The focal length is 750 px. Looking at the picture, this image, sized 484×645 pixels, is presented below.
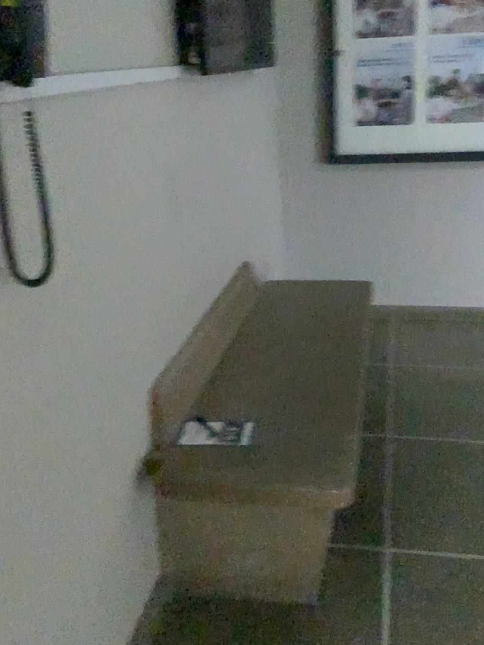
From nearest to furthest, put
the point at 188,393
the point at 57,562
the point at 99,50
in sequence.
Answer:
the point at 57,562
the point at 99,50
the point at 188,393

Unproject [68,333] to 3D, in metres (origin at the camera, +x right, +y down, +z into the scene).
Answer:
(-0.35, 0.02, 1.55)

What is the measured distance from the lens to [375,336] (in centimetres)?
392

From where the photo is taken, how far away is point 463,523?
2.39m

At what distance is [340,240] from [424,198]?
51cm

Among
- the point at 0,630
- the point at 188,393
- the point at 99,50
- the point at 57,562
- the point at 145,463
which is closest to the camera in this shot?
the point at 0,630

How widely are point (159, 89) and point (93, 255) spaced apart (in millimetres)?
657

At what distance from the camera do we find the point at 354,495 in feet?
8.43

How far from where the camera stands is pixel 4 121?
1256 millimetres

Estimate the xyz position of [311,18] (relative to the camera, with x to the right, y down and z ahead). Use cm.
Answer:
(36, -155, 374)

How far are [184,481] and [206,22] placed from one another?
4.54 ft

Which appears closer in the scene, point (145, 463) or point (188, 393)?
point (145, 463)

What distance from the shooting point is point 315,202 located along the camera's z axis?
407cm

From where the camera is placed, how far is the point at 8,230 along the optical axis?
4.22 feet

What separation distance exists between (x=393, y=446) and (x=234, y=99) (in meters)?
1.51

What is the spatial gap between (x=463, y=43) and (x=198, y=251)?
2.04 meters

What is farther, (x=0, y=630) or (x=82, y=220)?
(x=82, y=220)

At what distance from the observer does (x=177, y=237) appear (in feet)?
7.50

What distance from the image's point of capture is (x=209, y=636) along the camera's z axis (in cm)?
201

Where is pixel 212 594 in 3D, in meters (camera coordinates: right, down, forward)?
(-0.08, 0.75, 2.14)

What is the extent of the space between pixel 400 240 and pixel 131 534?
2.59 metres

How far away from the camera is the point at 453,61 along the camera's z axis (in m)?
3.68

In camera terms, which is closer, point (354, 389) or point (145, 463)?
point (145, 463)
